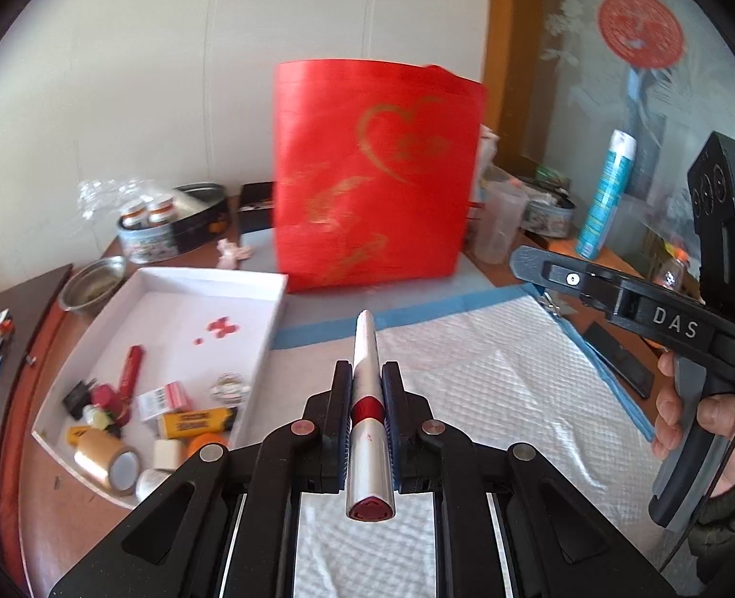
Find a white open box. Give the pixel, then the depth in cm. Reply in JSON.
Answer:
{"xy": [272, 324], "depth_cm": 30.9}

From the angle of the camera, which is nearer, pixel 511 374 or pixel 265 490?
pixel 265 490

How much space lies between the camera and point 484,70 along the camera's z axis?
0.66 metres

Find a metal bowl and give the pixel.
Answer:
(92,283)

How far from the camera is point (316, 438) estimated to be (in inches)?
2.92

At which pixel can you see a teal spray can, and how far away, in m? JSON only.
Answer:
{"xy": [604, 193], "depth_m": 0.493}

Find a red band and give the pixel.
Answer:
(367,410)

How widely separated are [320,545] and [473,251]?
510mm

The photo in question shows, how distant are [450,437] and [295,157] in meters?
0.30

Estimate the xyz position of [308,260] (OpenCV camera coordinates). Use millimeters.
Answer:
(-74, -48, 363)

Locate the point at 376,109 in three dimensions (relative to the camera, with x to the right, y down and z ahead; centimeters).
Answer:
(0.9, -18.4, 24.6)

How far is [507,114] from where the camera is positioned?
68.3 centimetres

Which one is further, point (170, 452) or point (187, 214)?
point (187, 214)

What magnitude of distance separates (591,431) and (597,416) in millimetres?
28

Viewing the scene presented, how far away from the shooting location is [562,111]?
0.68 metres

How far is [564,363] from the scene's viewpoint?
335 millimetres

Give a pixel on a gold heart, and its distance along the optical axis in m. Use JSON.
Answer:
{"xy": [364, 139], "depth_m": 0.268}

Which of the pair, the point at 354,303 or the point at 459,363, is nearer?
the point at 459,363

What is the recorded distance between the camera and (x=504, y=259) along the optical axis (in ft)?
1.68

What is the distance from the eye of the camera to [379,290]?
426mm

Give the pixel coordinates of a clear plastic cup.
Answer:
[501, 222]

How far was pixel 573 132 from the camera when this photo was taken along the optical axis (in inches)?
26.66

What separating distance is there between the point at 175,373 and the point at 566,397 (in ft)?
1.50
